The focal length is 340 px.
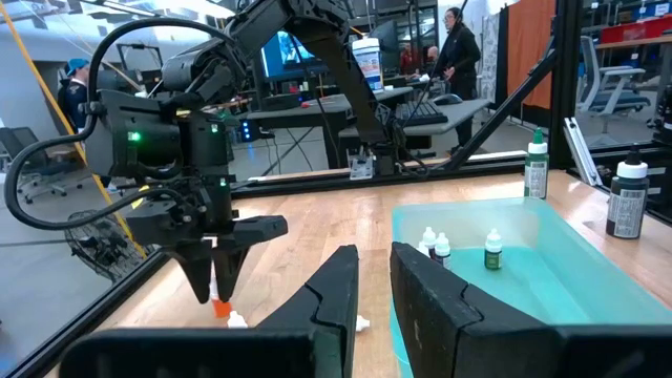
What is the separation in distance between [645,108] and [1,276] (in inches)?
216.19

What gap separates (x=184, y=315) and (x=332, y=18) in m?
0.459

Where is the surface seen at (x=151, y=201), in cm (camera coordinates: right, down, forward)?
(-17.7, 0.8, 32.0)

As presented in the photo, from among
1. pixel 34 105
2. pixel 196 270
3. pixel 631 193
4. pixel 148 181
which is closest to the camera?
pixel 148 181

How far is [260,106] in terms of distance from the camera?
1.335 meters

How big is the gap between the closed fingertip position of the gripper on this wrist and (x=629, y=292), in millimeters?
276

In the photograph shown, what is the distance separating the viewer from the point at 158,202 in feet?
1.043

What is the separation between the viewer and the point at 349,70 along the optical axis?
0.588 m

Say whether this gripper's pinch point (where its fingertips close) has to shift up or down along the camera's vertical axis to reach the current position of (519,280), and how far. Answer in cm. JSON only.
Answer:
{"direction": "down", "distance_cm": 8.0}

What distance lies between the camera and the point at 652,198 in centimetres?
69.6

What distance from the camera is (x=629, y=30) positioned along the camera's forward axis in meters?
3.037

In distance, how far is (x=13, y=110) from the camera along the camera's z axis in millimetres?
3979

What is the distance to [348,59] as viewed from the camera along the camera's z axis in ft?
1.906

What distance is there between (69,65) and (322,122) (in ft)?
12.719

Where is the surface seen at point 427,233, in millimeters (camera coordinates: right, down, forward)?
(115, 52, 440)

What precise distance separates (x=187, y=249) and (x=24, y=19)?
516.1 centimetres

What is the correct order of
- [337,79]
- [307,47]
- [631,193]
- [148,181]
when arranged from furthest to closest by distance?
[337,79], [307,47], [631,193], [148,181]

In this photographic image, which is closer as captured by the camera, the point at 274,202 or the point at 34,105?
the point at 274,202

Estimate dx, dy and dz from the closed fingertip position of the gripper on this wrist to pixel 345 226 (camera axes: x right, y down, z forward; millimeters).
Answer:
(2, 37, 469)

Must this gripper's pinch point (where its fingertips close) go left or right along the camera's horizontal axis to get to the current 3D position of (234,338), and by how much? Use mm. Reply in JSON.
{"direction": "left", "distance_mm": 21}

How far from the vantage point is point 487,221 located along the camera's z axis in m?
0.441

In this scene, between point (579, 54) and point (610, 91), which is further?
point (610, 91)

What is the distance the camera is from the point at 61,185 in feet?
14.100

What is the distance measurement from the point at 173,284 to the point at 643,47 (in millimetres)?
4292

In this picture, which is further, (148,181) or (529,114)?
(529,114)

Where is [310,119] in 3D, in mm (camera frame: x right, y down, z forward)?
(-100, -257, 1182)

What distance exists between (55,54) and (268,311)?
200.70 inches
